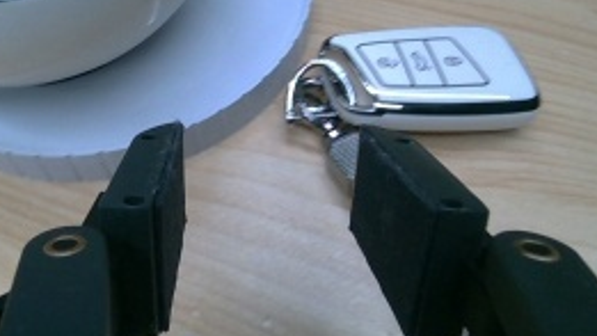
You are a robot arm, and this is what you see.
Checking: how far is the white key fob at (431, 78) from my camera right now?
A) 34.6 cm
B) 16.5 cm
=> B
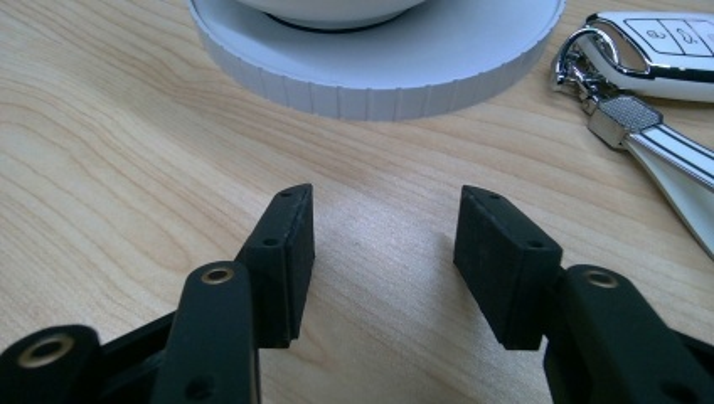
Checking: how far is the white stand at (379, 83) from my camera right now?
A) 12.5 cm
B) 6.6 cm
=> A
